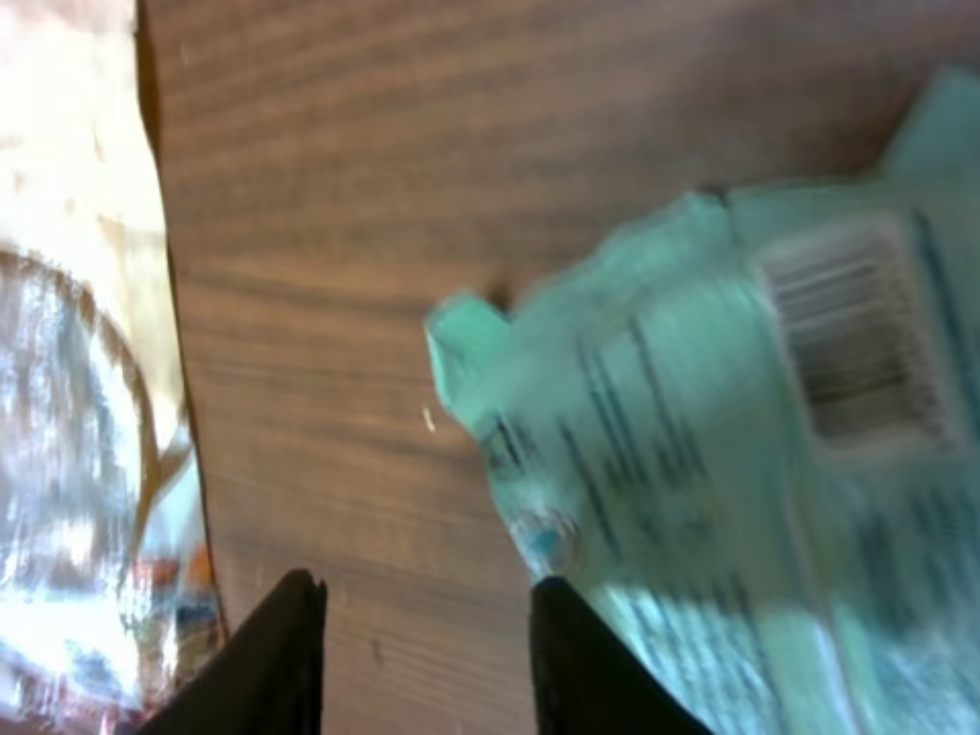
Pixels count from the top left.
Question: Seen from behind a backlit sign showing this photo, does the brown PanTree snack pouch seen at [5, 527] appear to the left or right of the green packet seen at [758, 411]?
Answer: Right.

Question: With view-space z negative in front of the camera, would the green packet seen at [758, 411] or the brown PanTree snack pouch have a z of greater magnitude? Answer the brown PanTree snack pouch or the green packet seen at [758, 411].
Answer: The brown PanTree snack pouch.

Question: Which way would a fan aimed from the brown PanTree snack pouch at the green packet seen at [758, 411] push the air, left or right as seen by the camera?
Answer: Right.

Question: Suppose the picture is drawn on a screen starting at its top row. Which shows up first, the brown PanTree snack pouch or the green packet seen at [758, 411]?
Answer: The green packet.

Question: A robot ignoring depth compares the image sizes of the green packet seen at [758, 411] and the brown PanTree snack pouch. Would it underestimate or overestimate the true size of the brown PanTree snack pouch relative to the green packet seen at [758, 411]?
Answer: Underestimate.

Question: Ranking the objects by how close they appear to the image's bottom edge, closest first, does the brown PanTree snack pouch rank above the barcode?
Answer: Yes.

